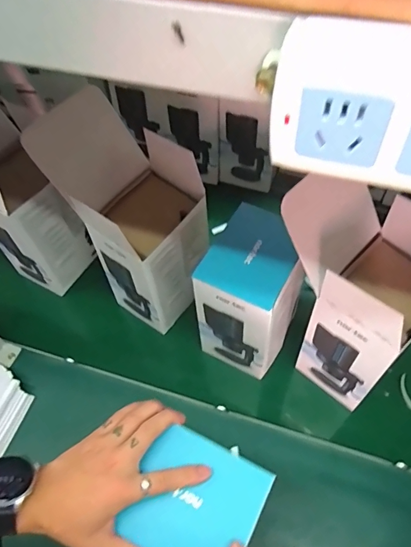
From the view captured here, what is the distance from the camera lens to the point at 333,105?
0.521 ft

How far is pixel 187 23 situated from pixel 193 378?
0.745 meters

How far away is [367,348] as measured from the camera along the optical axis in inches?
20.32

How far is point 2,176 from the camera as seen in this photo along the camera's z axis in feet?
2.285

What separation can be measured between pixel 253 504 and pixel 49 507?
0.605 feet

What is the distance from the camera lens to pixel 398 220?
54.1 cm

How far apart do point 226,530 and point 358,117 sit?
0.374 metres

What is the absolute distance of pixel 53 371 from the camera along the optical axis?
74.9cm

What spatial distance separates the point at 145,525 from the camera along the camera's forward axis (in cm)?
39.0

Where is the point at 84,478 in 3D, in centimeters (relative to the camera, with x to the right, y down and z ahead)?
(-10.8, 18.5, 37.2)

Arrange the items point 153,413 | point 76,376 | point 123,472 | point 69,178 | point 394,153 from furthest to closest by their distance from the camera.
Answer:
point 76,376 → point 69,178 → point 153,413 → point 123,472 → point 394,153

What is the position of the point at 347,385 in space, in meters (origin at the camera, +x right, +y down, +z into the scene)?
(0.213, 0.168, 0.618)

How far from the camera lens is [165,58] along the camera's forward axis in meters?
0.202

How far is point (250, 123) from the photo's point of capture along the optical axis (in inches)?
32.05

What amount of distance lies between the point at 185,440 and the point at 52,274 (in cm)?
47.2

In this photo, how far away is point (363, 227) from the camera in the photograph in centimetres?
55.9

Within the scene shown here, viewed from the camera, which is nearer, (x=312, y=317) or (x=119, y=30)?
(x=119, y=30)

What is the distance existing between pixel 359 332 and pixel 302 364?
19.5 centimetres

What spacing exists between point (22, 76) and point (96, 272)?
0.544 metres

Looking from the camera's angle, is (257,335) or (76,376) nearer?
(257,335)

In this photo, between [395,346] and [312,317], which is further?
[312,317]

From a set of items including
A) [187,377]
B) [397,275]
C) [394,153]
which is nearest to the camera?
[394,153]

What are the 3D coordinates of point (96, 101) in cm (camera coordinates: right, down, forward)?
(-15.0, -23.9, 60.3)
